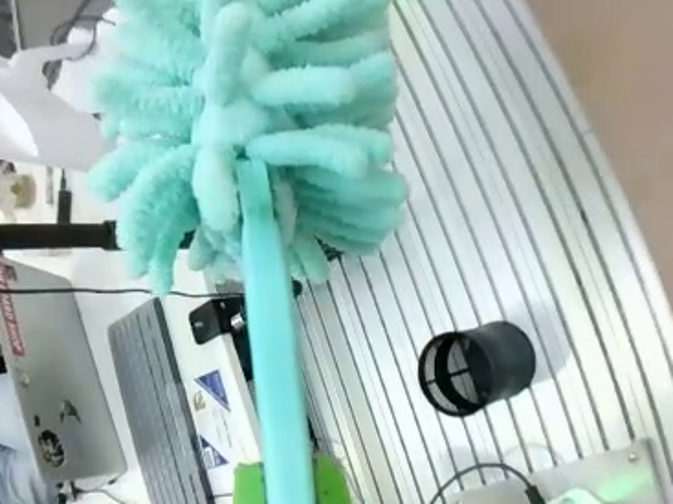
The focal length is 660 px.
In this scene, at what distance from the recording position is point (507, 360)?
61.1 centimetres

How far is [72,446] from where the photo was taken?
33.60 inches

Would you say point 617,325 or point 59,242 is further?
point 617,325

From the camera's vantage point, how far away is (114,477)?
931 mm

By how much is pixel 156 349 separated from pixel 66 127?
1.046ft

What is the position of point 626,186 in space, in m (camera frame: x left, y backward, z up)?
(-0.207, -0.441, 0.049)

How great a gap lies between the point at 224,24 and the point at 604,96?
14.54 inches

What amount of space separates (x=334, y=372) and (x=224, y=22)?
0.67m

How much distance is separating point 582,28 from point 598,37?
0.050 feet

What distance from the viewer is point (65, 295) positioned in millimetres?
990

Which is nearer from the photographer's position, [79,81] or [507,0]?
[507,0]

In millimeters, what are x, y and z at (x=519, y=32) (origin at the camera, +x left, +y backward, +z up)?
(-191, -643, 228)

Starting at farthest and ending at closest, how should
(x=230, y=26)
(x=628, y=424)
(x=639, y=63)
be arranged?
(x=628, y=424) > (x=639, y=63) > (x=230, y=26)

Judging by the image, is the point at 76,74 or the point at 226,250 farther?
the point at 76,74

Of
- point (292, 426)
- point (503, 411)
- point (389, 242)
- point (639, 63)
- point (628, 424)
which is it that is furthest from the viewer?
point (389, 242)

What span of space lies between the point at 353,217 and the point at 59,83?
969mm

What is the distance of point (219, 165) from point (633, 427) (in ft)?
1.78

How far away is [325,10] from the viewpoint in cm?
17.2

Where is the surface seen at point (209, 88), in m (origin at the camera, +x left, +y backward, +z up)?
(0.032, -0.165, 0.042)

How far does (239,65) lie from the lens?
165 millimetres

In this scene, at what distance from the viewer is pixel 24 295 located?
90.2 cm

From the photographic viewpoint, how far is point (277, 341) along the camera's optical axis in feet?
0.46

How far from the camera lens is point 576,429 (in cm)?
60.0
